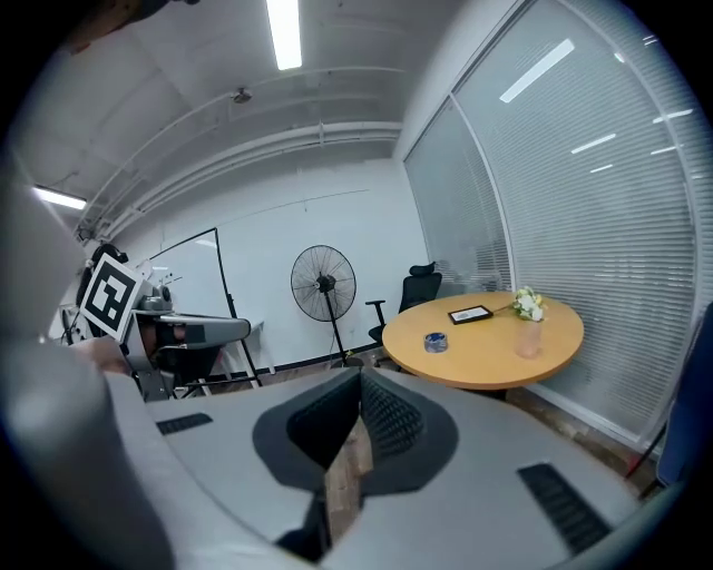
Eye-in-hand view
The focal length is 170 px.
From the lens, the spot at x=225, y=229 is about 1.84 m away.
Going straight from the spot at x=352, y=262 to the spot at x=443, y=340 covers 1.60 m.
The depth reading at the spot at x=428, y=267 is 1.74 m.
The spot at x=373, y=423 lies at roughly 0.08 m from the camera.
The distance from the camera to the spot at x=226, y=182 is 1.78 m.
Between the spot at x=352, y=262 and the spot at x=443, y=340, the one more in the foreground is the spot at x=443, y=340.
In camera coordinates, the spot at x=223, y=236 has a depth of 1.84 m.
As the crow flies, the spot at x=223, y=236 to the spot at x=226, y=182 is 0.81 m.
